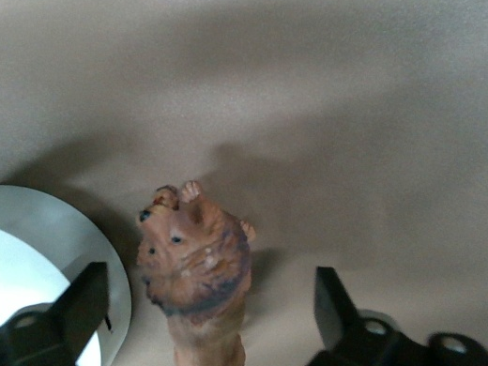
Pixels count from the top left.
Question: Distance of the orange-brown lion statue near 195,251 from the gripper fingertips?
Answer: Roughly 69 millimeters.

